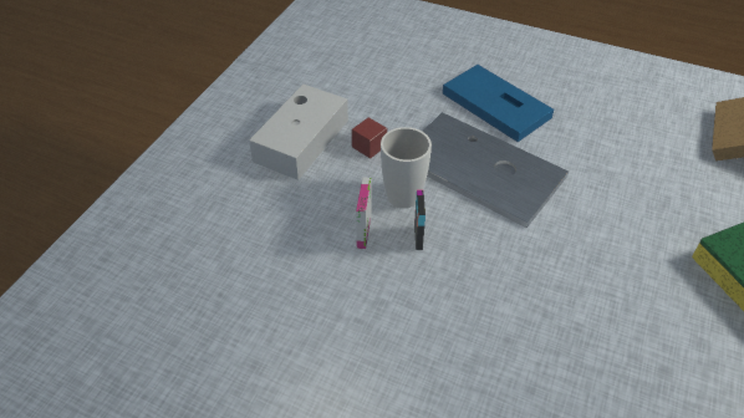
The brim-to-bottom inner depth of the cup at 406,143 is 7.6 centimetres.
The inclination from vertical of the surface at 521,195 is 90 degrees.
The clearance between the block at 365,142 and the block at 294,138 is 2.8 centimetres.
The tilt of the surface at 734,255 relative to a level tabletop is 0 degrees.
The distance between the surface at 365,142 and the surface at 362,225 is 14.2 centimetres.
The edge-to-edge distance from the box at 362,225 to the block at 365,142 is 8.8 centimetres.
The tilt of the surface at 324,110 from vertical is 90 degrees.
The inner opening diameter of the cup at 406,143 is 4.8 centimetres.
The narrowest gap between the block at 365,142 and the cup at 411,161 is 4.7 centimetres.
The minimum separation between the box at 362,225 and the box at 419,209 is 4.8 centimetres.
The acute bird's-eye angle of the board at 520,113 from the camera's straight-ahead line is 42 degrees.
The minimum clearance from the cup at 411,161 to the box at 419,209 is 1.8 centimetres.
